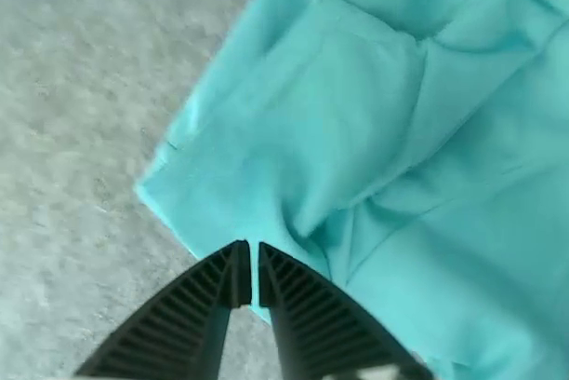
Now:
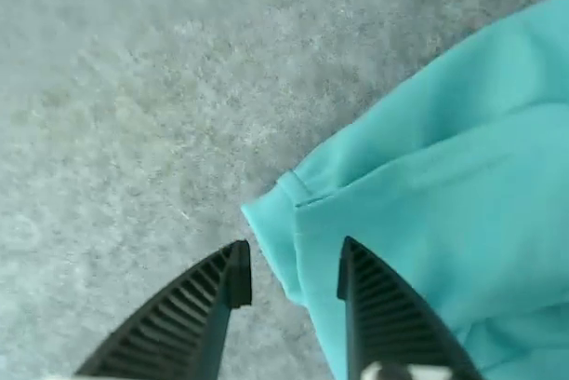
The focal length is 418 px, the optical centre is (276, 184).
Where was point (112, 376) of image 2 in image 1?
on the gripper
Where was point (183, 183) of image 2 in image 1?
[93, 182]
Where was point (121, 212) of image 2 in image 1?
[53, 228]
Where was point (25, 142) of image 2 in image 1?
out of view
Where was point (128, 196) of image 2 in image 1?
[53, 211]
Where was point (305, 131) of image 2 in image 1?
[178, 98]
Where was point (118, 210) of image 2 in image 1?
[50, 227]
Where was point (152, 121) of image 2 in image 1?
[48, 137]
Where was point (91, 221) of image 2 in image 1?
[32, 244]
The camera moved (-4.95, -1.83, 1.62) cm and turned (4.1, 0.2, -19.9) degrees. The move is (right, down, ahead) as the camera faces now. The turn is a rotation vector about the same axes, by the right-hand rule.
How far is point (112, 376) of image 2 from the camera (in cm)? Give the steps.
Match in image 1: it moves with the camera, so can't triangulate
Estimated depth ≈ 7.8 cm
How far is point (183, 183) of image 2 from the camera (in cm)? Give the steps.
Match in image 1: (93, 182)
Lens distortion: small
Corrected for the turn = (93, 182) rotated by (-4.1, -0.2, 19.9) degrees = (98, 149)
Shift in x = 98 - 183 = -85 px
Pixels from centre = 98 - 276 = -178 px
Depth = (focal length · move right - pixels from centre · move ahead) / shift = (418 · (-4.95) - (-178) · 1.62) / (-85) = (-2069.1 - (-288.36)) / (-85) = -1780.74 / (-85) = 20.9 cm
